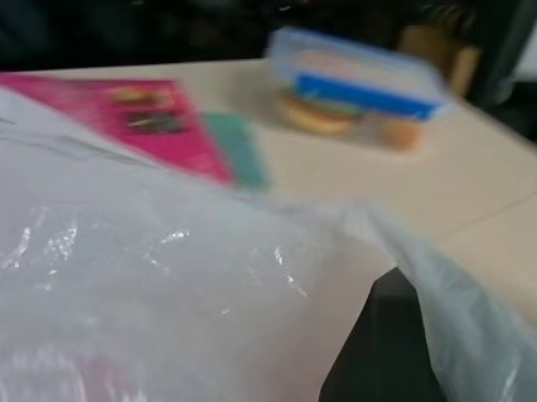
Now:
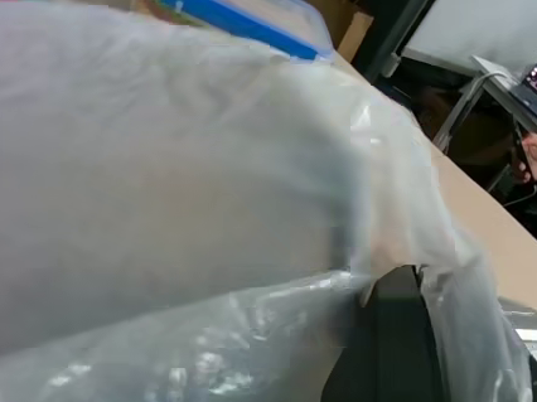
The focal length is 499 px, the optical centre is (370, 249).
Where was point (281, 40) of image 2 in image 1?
[400, 105]
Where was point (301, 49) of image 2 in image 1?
[418, 108]
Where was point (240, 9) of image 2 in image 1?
[362, 84]
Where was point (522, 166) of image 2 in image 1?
out of view
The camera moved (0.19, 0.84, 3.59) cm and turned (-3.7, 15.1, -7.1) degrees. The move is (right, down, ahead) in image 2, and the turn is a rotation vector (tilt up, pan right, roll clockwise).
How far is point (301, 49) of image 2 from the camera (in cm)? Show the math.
In image 1: (418, 108)
Lens distortion: small
Without the rotation = (418, 108) rotated by (3.7, -15.1, 7.1) degrees = (305, 71)
Disparity in y = 71 - 49 = 22 px
Pixels from centre = 71 - 249 = -178 px
Depth = (focal length * move down - pixels from centre * move ahead) / disparity = (499 * 0.84 - (-178) * 3.59) / 22 = (419.16 - (-639.02)) / 22 = 1058.18 / 22 = 48.1 cm
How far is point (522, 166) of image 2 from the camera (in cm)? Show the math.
In image 1: out of view, so can't triangulate
Depth ~ 104.8 cm
